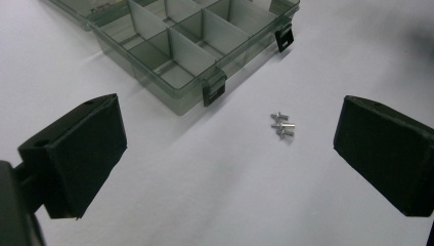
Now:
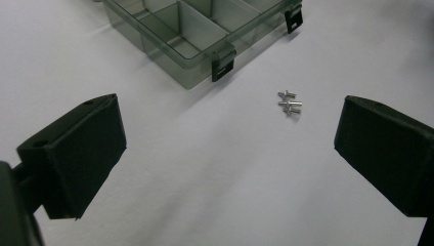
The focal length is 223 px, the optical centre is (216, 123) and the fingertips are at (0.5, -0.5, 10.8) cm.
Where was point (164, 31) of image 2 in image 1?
[154, 56]
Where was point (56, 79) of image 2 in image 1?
[49, 110]
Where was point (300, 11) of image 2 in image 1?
[290, 30]
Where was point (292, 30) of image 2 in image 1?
[283, 48]
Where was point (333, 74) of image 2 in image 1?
[325, 92]
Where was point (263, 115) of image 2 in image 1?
[256, 139]
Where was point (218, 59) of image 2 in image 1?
[208, 86]
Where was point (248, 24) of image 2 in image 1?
[237, 48]
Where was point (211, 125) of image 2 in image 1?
[204, 152]
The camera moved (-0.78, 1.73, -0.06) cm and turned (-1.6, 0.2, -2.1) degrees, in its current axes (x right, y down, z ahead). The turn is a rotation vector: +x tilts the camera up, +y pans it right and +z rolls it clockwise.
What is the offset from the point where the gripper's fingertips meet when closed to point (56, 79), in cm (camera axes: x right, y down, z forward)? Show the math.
Same point in image 1: (49, 110)
Lens distortion: small
Without the rotation = (49, 110) rotated by (1.6, -0.2, 2.1) degrees = (48, 98)
Disparity in y = 98 − 79 = 19 px
Pixels from centre = 98 − 123 = -25 px
Depth = (focal length × move down − pixels from centre × move ahead) / disparity = (223 × 1.73 − (-25) × (-0.06)) / 19 = (385.79 − 1.5) / 19 = 384.29 / 19 = 20.2 cm
Right of the camera ≈ -14.7 cm
Down from the camera ≈ -4.0 cm
Offset = (right, down, depth) − fingertips = (-14.7, -4.0, 20.2) − (0.5, -0.5, 10.8) = (-15.2, -3.5, 9.4) cm
Between the fingers? no
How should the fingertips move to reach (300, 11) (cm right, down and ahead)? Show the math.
Same point in image 1: (290, 30)
Lens distortion: small
Without the rotation = (290, 30) rotated by (1.6, -0.2, 2.1) degrees = (294, 26)
Disparity in y = 26 − 11 = 15 px
Pixels from centre = 26 − 123 = -97 px
Depth = (focal length × move down − pixels from centre × move ahead) / disparity = (223 × 1.73 − (-97) × (-0.06)) / 15 = (385.79 − 5.82) / 15 = 379.97 / 15 = 25.3 cm
Right of the camera = (x − centre x) × depth / focal length = (300 − 216) × 25.3 / 223 = 9.5 cm
Down from the camera = (y − centre y) × depth / focal length = (11 − 123) × 25.3 / 223 = -12.7 cm
Offset = (right, down, depth) − fingertips = (9.5, -12.7, 25.3) − (0.5, -0.5, 10.8) = (9.0, -12.2, 14.5) cm
Between the fingers? no
